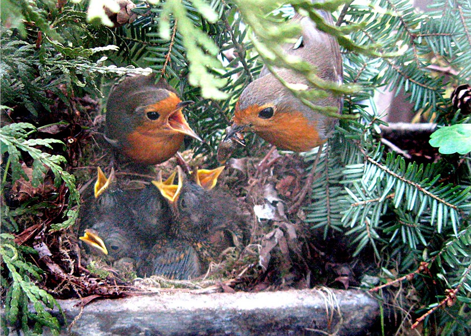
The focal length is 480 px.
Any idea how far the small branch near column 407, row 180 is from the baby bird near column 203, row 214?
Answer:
Around 6.1 inches.
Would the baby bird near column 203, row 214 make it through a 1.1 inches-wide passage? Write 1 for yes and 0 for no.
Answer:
0
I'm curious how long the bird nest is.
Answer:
Looks like 10.5 inches.
